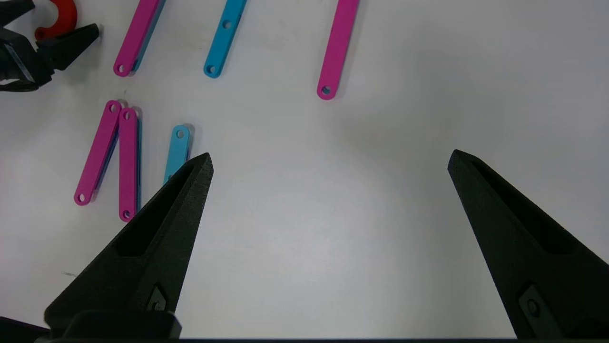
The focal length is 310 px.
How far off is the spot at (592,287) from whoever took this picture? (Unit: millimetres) Approx. 68 millimetres.
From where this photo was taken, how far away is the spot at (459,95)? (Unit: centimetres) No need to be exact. Approx. 30 centimetres.
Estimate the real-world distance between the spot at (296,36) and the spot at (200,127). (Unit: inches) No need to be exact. Approx. 6 inches.
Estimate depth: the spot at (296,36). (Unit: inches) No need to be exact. Approx. 13 inches.
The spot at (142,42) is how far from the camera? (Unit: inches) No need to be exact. Approx. 14 inches.
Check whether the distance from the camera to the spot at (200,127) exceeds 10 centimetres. Yes.
